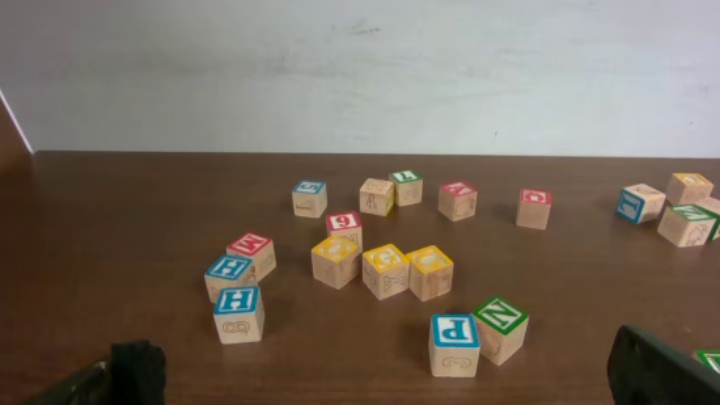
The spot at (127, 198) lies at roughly 20.7 inches from the camera.
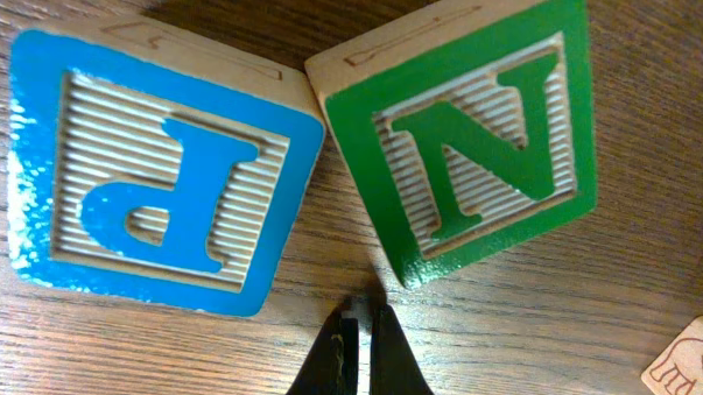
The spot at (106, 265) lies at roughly 1.8 inches from the camera.
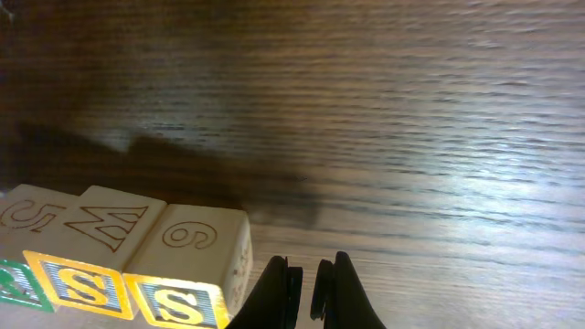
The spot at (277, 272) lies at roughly 3.1 inches from the camera.
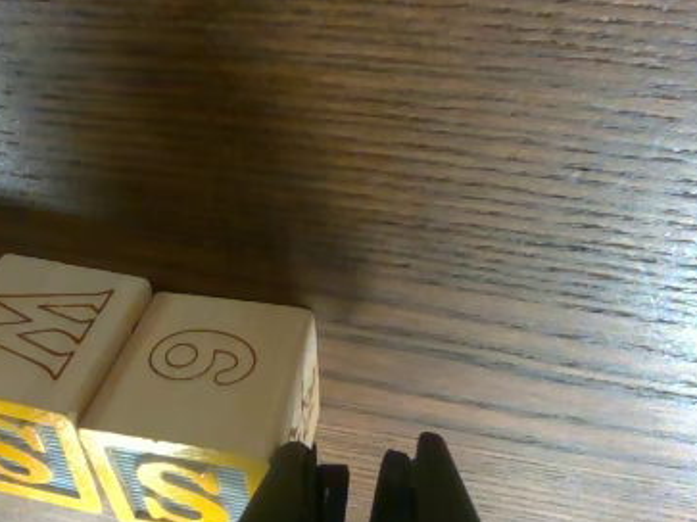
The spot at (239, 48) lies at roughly 3.2 inches from the camera.
